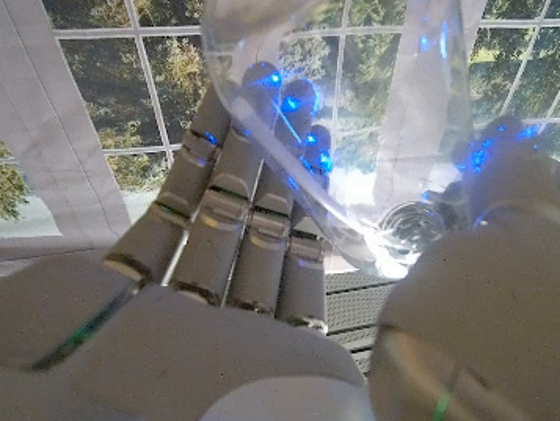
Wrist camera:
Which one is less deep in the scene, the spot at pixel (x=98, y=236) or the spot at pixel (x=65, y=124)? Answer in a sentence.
The spot at pixel (x=65, y=124) is the nearer one.
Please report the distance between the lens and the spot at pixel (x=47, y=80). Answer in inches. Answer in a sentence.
I'd say 23.5 inches.
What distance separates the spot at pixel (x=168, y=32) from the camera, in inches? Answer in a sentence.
The camera is 22.6 inches from the spot at pixel (x=168, y=32).
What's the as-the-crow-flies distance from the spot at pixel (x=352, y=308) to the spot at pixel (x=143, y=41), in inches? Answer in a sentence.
I'd say 51.4 inches.
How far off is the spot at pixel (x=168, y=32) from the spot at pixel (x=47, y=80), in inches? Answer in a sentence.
That's roughly 8.2 inches.
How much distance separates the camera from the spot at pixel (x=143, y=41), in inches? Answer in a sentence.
I'd say 22.7 inches.
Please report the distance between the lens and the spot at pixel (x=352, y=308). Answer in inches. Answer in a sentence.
I'd say 61.6 inches.
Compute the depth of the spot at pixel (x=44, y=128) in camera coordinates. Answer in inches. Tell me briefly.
Approximately 25.5 inches.
